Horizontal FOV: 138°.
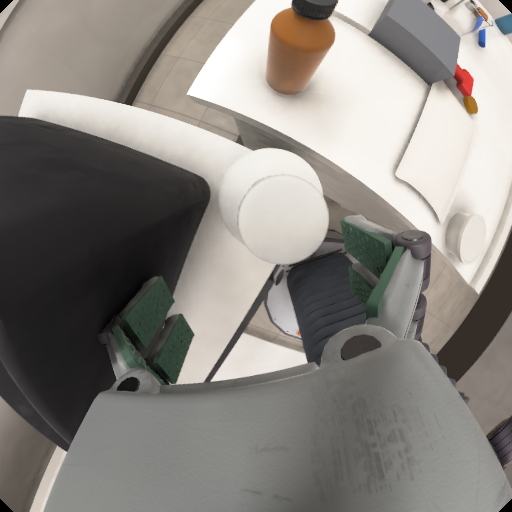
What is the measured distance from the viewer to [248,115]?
0.209 meters

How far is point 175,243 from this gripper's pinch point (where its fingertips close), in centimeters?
8.6

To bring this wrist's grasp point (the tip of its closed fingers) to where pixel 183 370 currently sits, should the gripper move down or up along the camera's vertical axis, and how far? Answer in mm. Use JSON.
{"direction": "down", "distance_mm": 212}

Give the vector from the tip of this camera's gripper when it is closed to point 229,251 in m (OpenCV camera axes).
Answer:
(-0.036, -0.024, 0.148)

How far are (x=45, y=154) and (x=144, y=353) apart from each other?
23.3 centimetres

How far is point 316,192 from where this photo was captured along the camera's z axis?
0.217ft

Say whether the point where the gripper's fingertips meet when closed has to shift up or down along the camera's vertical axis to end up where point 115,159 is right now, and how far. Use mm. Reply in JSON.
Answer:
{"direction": "up", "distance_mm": 89}

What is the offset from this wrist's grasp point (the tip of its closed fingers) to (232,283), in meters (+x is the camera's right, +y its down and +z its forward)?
(-0.034, 0.020, 0.165)

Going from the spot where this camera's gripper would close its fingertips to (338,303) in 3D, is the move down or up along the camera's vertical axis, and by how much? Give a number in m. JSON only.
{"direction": "down", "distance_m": 0.124}

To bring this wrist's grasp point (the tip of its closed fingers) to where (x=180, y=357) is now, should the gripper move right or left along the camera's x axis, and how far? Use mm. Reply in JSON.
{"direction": "left", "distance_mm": 48}

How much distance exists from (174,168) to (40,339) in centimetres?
20.4

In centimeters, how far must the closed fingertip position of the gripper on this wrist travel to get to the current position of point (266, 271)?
15.9

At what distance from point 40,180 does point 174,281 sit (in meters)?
0.219

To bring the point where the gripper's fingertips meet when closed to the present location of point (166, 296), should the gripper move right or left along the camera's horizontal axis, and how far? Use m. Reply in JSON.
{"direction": "left", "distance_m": 0.058}

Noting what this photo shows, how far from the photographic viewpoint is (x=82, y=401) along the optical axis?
0.063m

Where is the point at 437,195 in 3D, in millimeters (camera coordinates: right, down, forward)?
(265, -88, 222)

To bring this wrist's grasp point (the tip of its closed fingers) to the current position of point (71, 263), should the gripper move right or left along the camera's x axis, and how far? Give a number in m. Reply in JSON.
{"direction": "left", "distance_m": 0.055}

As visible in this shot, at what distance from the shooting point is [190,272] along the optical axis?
0.942ft

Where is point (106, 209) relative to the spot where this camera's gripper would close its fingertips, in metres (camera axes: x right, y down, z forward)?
(-0.058, -0.035, -0.063)

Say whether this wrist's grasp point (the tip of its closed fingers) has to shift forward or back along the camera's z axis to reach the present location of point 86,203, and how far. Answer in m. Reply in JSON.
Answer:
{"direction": "back", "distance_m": 0.072}
